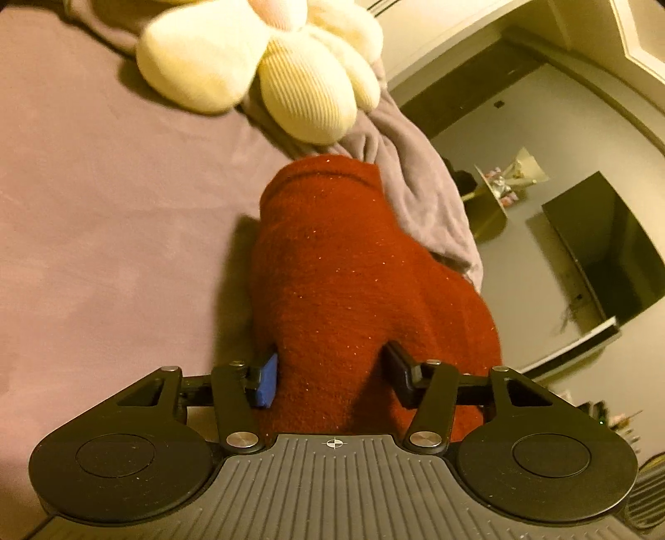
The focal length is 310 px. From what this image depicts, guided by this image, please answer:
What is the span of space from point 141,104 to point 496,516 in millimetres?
381

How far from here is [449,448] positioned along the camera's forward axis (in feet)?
0.20

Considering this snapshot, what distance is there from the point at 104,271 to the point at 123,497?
0.17 m

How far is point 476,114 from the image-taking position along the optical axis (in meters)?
2.40

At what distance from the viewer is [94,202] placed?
17.0cm

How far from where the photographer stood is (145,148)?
22.7 cm

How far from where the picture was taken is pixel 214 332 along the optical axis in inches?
7.91

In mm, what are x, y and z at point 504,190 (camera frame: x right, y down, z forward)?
(1098, -553, 1719)

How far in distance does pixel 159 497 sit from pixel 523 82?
10.911 feet

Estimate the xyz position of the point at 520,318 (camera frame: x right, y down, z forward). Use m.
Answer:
(1.170, 0.256, 1.670)

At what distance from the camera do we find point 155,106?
260 millimetres

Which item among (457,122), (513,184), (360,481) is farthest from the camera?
(457,122)

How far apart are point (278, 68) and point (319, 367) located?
0.39m

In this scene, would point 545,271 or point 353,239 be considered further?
point 545,271

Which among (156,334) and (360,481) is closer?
(360,481)

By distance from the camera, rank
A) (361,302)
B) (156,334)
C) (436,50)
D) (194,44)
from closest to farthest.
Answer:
(361,302) → (156,334) → (194,44) → (436,50)

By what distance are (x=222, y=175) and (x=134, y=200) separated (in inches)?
4.22

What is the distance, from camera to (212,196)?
264 mm

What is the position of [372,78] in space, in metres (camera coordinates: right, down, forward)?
(0.072, -0.351, 0.469)

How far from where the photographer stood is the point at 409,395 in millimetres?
102

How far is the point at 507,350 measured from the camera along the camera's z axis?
1.68 meters

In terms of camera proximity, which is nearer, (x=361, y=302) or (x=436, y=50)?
(x=361, y=302)

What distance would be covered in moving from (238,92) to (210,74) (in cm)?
5.2
